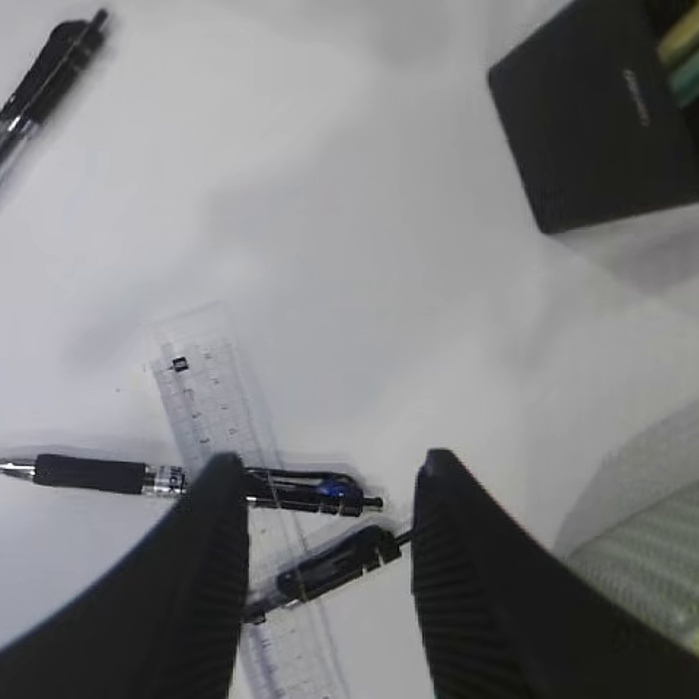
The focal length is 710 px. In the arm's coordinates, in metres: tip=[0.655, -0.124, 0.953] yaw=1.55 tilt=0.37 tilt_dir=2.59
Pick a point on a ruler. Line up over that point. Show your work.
Ruler: at (289, 651)
Going straight down, the gripper lands at: (238, 341)
Offset right in the image ≈ 0.018 m
Offset up in the image ≈ -0.123 m
Image right, in the arm's axes = (cos(yaw), sin(yaw)) = (cos(1.55), sin(1.55)) = (0.021, 1.000)
Image up, in the arm's axes = (-sin(yaw), cos(yaw)) = (-1.000, 0.021)
Move = offset right · image right + offset up · image up = 0.018 · (0.021, 1.000) + (-0.123) · (-1.000, 0.021) = (0.123, 0.015) m
Goal = tip + move = (0.655, -0.124) + (0.123, 0.015) = (0.778, -0.109) m
Distance to move = √(0.123² + 0.015²) = 0.124 m
Lined up before moving (within 0.02 m)? 0.124 ≥ 0.02, so no
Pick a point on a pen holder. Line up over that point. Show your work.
Pen holder: at (605, 144)
Going straight down, the gripper lands at: (238, 341)
Offset right in the image ≈ 0.121 m
Offset up in the image ≈ 0.072 m
Image right, in the arm's axes = (cos(yaw), sin(yaw)) = (cos(1.55), sin(1.55)) = (0.021, 1.000)
Image up, in the arm's axes = (-sin(yaw), cos(yaw)) = (-1.000, 0.021)
Move = offset right · image right + offset up · image up = 0.121 · (0.021, 1.000) + 0.072 · (-1.000, 0.021) = (-0.069, 0.123) m
Goal = tip + move = (0.655, -0.124) + (-0.069, 0.123) = (0.586, -0.001) m
Distance to move = √((-0.069)² + 0.123²) = 0.141 m
Lined up before moving (within 0.02 m)? 0.141 ≥ 0.02, so no
